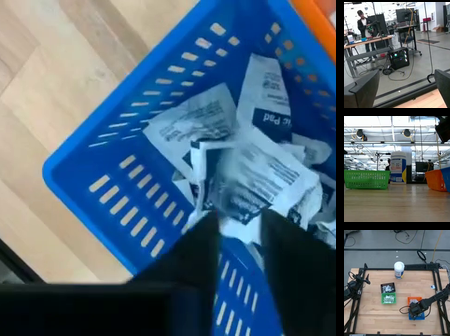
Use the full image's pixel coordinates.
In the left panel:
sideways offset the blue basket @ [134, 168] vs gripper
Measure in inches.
2.0in left
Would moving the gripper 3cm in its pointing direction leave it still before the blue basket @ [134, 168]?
Yes
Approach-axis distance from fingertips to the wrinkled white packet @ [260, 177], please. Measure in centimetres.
2.6cm
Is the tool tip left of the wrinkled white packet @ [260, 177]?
Yes
